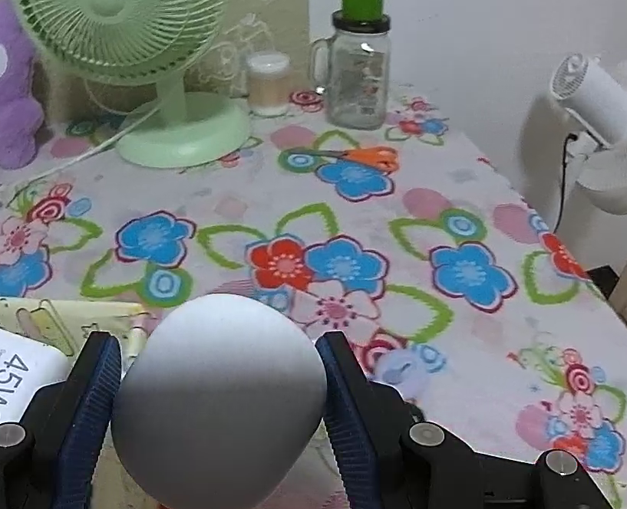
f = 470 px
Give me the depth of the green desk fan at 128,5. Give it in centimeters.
roughly 34.2 centimeters
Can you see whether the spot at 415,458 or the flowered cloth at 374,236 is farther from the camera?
the flowered cloth at 374,236
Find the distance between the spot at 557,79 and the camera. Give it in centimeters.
roughly 67.6 centimeters
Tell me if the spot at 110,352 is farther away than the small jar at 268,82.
nope
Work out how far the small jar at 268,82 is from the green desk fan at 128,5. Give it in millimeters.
roughly 253 millimeters
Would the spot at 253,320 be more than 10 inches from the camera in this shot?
nope
